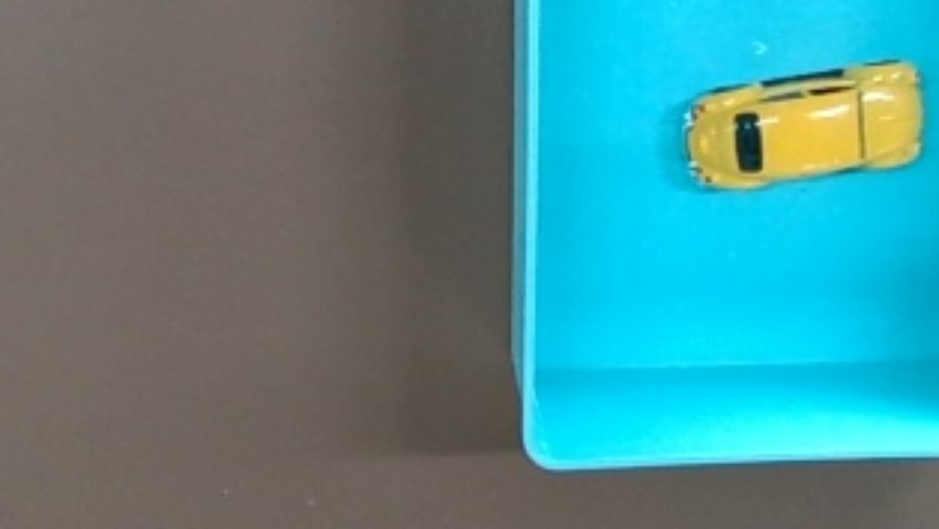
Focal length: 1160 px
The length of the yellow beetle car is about 102 mm.
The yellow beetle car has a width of 45 mm.
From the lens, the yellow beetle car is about 501 mm away.
